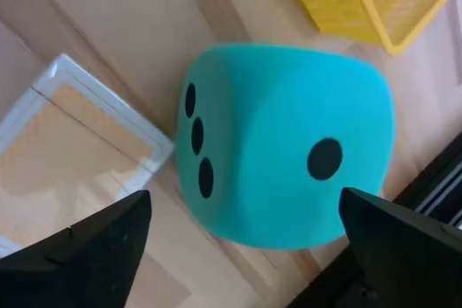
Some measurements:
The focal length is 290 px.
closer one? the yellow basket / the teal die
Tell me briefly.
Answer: The teal die is closer.
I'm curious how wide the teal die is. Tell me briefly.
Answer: roughly 104 mm
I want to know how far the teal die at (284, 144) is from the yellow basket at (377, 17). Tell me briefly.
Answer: About 83 mm apart.
